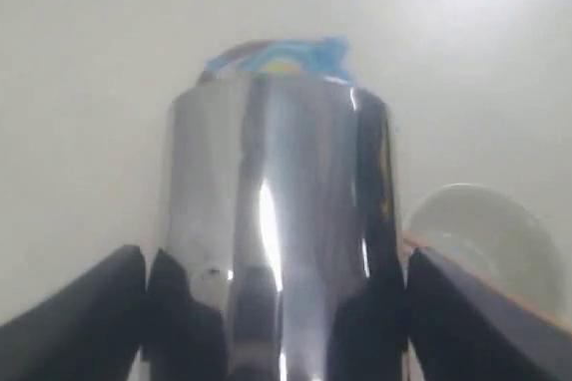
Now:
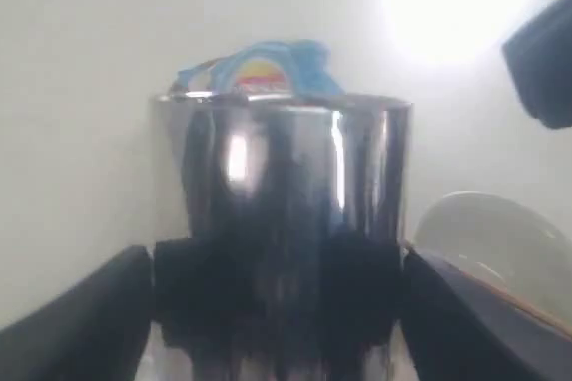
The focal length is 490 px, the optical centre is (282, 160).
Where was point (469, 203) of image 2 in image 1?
[463, 192]
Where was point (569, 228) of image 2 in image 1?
[555, 208]
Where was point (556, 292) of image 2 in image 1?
[531, 270]
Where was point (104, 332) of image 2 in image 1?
on the gripper
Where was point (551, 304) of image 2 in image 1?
[526, 279]
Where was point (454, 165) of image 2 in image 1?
[457, 145]
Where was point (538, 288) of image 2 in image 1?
[517, 265]
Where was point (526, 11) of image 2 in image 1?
out of view
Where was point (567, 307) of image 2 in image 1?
[539, 283]
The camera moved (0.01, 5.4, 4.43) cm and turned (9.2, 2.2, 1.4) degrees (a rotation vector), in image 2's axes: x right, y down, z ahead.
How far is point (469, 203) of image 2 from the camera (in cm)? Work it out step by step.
Same point in image 1: (463, 192)
Lens distortion: small
With the camera's turn undone = (463, 192) rotated by (-9.2, -2.2, -1.4) degrees = (447, 267)
Disparity in y = 267 - 203 = 64 px
Pixels from centre = 267 - 160 = 107 px
Depth = (focal length * move down - pixels from centre * move ahead) / disparity = (490 * 5.4 - 107 * 4.43) / 64 = (2646 - 474.01) / 64 = 2171.99 / 64 = 33.9 cm
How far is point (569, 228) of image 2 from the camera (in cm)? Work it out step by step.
Same point in image 1: (555, 208)
Lens distortion: small
With the camera's turn undone = (555, 208) rotated by (-9.2, -2.2, -1.4) degrees = (540, 281)
Disparity in y = 281 - 228 = 53 px
Pixels from centre = 281 - 160 = 121 px
Depth = (focal length * move down - pixels from centre * move ahead) / disparity = (490 * 5.4 - 121 * 4.43) / 53 = (2646 - 536.03) / 53 = 2109.97 / 53 = 39.8 cm
